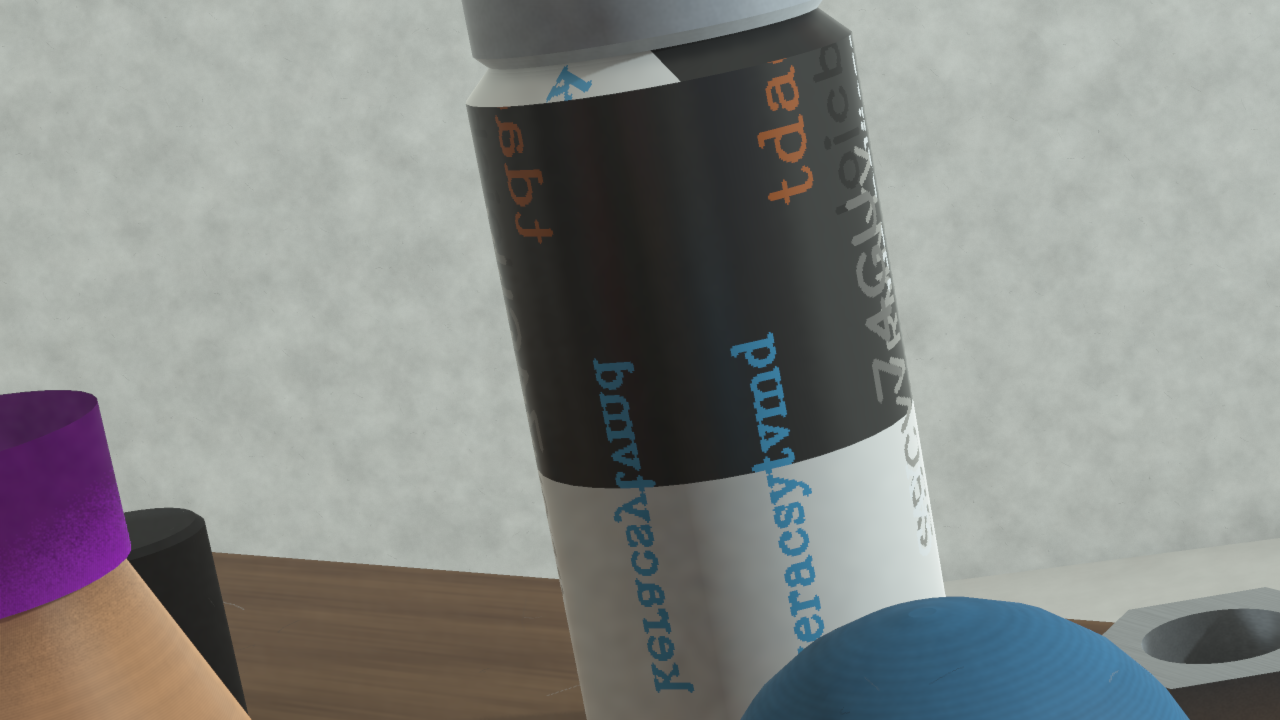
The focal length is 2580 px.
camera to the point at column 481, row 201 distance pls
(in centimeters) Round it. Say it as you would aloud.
Three hundred forty-four centimetres.

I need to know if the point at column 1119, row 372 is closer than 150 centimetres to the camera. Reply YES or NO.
NO.

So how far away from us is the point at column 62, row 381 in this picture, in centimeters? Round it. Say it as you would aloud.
Three hundred fifty-eight centimetres.

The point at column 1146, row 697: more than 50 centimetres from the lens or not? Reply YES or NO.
NO.

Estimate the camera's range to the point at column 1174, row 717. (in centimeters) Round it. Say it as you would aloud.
Twenty-six centimetres.

